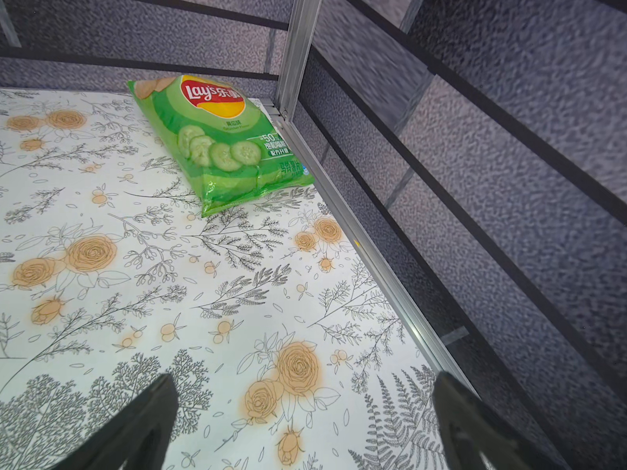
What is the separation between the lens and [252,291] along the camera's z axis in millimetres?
279

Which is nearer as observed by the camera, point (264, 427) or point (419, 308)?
point (264, 427)

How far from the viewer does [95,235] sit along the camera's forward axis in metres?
0.256

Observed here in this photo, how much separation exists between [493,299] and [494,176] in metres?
0.126

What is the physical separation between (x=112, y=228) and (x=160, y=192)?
0.222 ft

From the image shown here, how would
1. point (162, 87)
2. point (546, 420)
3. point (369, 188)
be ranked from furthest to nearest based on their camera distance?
point (369, 188), point (162, 87), point (546, 420)

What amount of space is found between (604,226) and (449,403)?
0.243 metres

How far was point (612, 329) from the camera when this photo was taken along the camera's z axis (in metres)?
0.231

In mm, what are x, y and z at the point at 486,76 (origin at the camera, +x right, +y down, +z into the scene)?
(172, -148, 273)

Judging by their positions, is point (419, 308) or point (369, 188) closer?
point (419, 308)

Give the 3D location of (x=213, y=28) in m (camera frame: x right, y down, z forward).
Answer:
(-0.172, -0.329, 0.445)

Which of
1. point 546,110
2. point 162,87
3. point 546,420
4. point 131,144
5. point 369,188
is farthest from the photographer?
point 369,188

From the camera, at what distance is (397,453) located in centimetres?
23.5

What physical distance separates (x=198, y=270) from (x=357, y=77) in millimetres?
354

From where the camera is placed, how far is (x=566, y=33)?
224 mm

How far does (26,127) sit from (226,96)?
242mm

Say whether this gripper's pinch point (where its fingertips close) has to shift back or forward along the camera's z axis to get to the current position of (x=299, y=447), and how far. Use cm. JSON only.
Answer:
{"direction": "forward", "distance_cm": 11.8}

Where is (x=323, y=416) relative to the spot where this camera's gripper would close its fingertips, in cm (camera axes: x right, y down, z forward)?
(1.2, 9.9, 13.8)

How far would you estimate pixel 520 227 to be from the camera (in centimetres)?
27.1

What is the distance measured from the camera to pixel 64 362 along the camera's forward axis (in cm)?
19.2

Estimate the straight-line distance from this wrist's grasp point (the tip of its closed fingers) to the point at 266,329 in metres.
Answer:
0.175

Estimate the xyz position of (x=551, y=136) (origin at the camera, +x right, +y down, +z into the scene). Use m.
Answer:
(0.208, -0.080, 0.241)

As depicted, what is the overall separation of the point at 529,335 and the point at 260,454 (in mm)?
281

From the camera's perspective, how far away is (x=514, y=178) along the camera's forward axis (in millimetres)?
268

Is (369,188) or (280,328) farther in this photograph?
(369,188)

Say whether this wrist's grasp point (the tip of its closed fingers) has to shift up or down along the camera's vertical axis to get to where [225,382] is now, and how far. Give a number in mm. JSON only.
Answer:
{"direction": "down", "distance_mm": 67}

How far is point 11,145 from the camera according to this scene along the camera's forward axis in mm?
283
